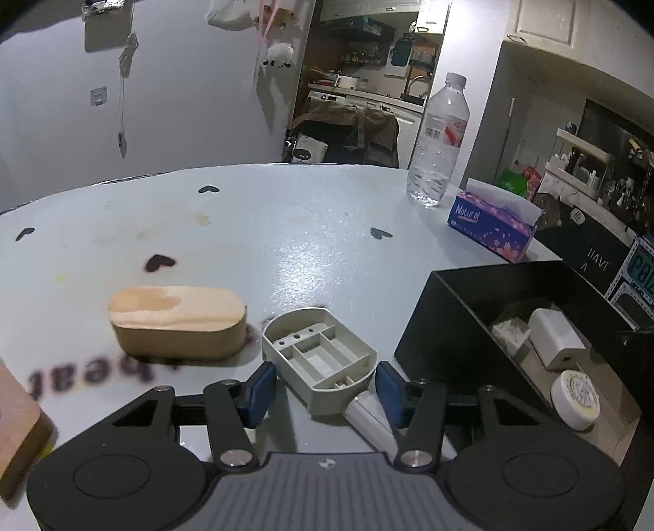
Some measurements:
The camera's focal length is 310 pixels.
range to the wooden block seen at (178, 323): 15.4 centimetres
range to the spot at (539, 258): 40.8 centimetres
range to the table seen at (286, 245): 28.2 centimetres
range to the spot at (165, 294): 16.8 centimetres
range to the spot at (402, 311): 23.8 centimetres
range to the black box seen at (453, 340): 14.6 centimetres
